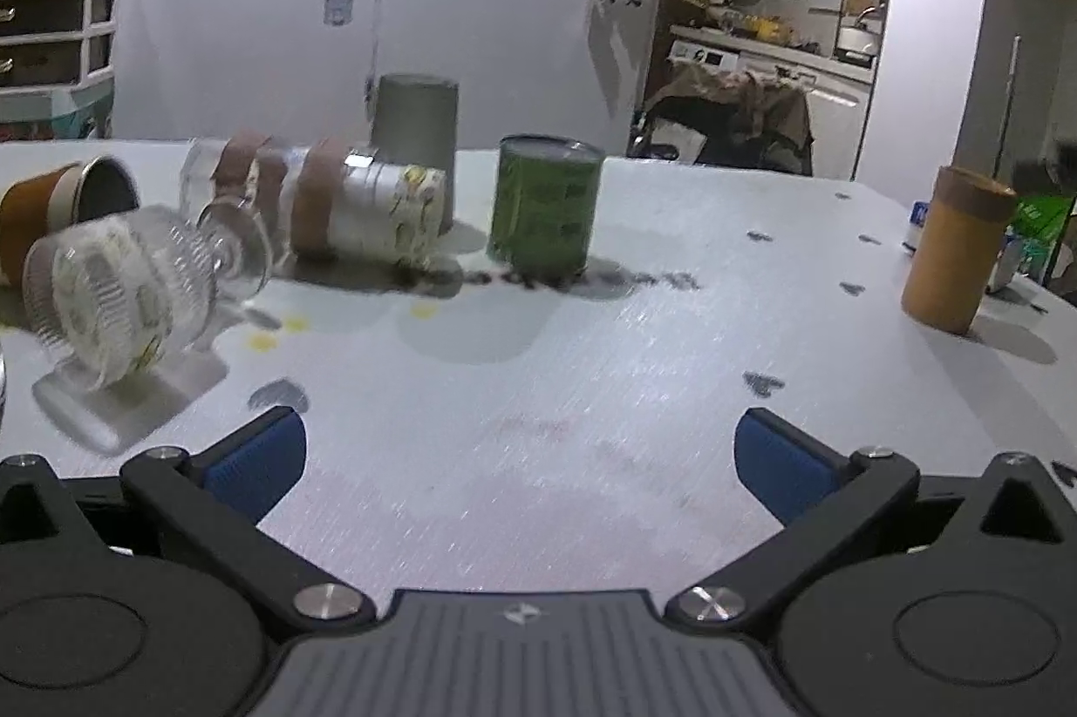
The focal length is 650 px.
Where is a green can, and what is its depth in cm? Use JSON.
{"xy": [548, 178], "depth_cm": 42.3}
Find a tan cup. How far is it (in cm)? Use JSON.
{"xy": [969, 213], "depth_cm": 40.8}
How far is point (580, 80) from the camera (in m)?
1.372
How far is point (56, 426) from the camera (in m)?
0.229
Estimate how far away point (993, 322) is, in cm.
47.1
